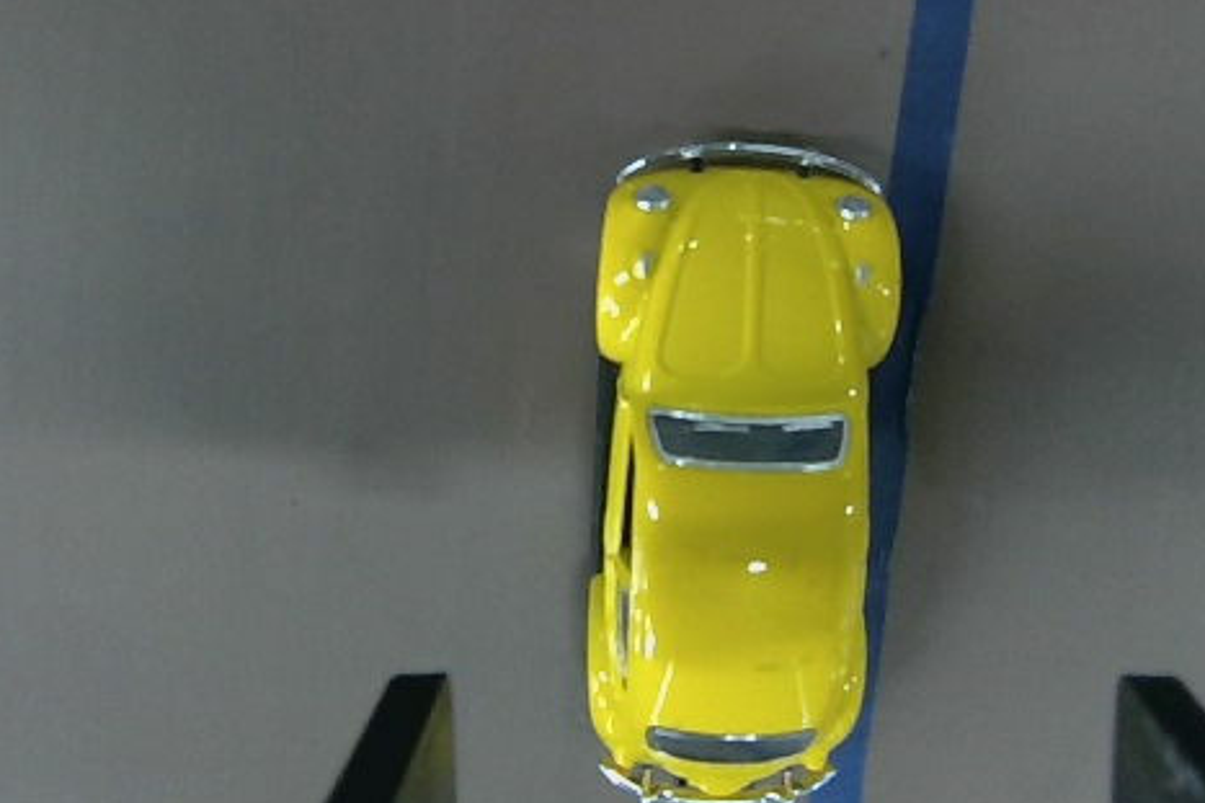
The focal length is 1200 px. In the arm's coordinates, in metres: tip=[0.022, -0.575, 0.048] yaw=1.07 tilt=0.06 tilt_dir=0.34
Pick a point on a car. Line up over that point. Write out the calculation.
Car: pixel (749, 259)
Going straight down, the gripper lands at: (763, 647)
Error right in the image ~ 0.000 m
Error up in the image ~ 0.057 m
Image right, in the arm's axes = (cos(yaw), sin(yaw)) = (cos(1.07), sin(1.07)) = (0.480, 0.877)
Image up, in the arm's axes = (-sin(yaw), cos(yaw)) = (-0.877, 0.480)
Move = error right * image right + error up * image up = 0.000 * (0.480, 0.877) + 0.057 * (-0.877, 0.480) = (-0.050, 0.027) m
New position = tip + move = (0.022, -0.575) + (-0.050, 0.027) = (-0.028, -0.548) m
Length of the move = sqrt((-0.050)**2 + 0.027**2) = 0.057 m
Lined up already (within 0.02 m)? 0.057 >= 0.02, so no
